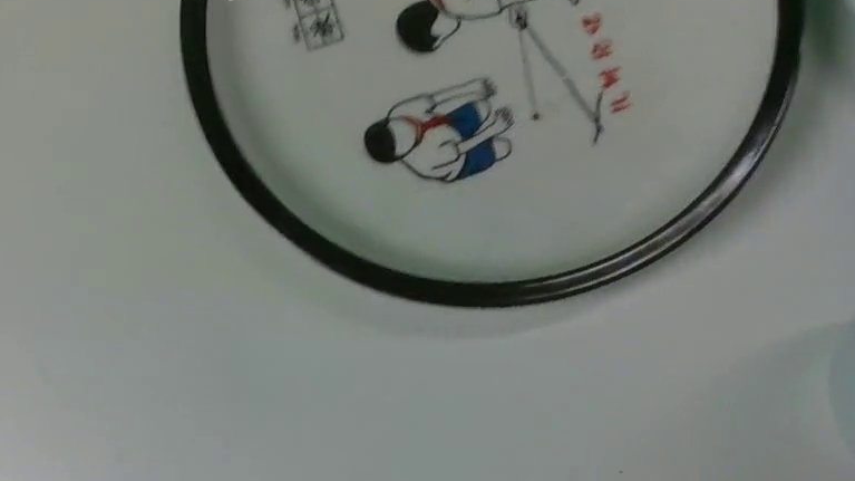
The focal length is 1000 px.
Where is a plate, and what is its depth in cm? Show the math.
Position in the image: (489, 113)
Endpoints: (202, 127), (778, 127)
Size in the image = 778 − 202 = 576 px
Real size ≈ 17.6 cm
Depth = focal length × real size / size in the image = 1000 × 17.6 / 576 = 30.6 cm
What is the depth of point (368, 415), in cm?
32.6
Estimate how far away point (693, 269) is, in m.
0.318
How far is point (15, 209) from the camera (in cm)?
34.7
